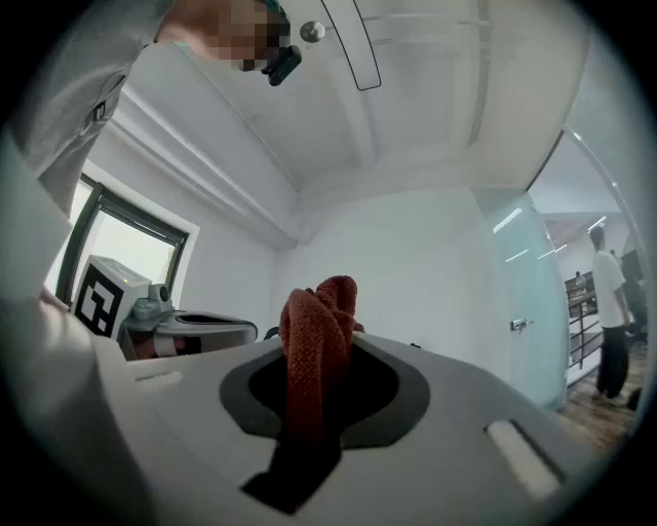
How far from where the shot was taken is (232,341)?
0.112m

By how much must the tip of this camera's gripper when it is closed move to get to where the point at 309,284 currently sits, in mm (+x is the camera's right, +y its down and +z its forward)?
(-218, 239, 1687)

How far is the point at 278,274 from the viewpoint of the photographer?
6.715ft

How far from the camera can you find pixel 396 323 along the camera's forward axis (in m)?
1.280

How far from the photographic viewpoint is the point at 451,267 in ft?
4.022

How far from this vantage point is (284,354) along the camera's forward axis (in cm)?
7.4

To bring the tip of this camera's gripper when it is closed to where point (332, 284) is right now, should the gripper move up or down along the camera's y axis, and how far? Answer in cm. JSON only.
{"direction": "up", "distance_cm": 3.6}

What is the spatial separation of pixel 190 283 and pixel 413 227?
226.5cm

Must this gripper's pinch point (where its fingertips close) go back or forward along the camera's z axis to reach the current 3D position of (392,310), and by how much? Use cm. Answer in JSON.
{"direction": "forward", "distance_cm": 122.6}

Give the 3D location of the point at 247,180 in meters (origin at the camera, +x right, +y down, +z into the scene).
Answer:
(-1.057, -1.034, 1.770)

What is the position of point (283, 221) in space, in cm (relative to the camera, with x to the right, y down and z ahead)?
(-52.7, -44.5, 175.7)

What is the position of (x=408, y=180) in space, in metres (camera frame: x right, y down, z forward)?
(1.016, -1.011, 1.733)

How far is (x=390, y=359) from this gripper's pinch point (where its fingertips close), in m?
0.055

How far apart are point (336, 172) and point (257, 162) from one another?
123.4cm

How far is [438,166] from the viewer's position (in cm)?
161.3

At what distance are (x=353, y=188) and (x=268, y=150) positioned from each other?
1.543 metres

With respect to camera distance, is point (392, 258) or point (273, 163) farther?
point (273, 163)

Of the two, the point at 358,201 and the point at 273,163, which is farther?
the point at 273,163

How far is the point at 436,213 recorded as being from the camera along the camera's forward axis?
1.448m

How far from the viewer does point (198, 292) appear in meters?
1.185

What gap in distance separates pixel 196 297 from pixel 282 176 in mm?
2192

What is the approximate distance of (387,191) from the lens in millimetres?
1794

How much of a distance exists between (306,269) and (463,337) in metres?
1.762

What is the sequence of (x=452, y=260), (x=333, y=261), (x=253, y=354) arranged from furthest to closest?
(x=333, y=261)
(x=452, y=260)
(x=253, y=354)

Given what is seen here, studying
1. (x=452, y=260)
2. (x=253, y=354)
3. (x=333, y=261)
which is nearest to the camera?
(x=253, y=354)

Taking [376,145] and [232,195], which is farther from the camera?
[376,145]

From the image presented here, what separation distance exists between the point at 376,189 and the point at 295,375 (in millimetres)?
2152
